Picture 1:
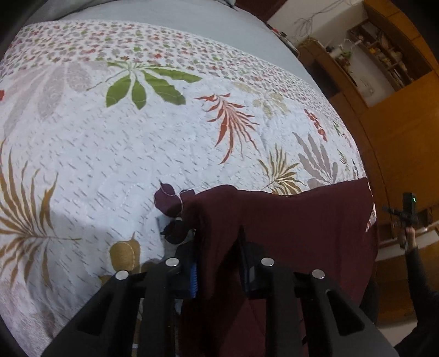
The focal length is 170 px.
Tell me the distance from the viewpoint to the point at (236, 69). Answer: Somewhere near 0.264 m.
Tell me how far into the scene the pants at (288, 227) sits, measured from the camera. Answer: 0.146 m or so.
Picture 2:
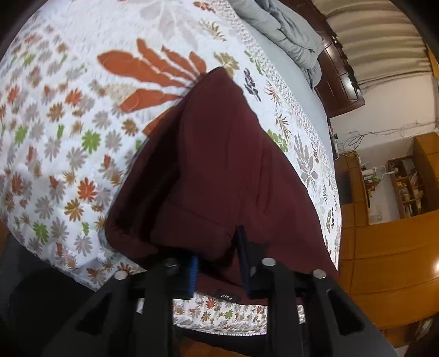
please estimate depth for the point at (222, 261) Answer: Around 0.105 m.
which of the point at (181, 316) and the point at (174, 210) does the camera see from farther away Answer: the point at (181, 316)
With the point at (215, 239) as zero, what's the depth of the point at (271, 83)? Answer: Around 0.320 m, I think.
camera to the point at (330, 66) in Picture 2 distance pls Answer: About 1.158 m from the camera.
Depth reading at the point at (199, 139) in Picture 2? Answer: Around 0.127 m.
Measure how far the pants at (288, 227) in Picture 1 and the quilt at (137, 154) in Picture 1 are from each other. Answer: I'd say 0.146 m.
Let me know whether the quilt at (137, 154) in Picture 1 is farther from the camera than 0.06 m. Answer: yes
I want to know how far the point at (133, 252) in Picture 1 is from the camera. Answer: The depth is 0.093 m.
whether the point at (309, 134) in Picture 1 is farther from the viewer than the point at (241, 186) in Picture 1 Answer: yes
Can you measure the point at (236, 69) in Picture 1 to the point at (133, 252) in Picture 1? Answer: Straight line: 0.328 m.
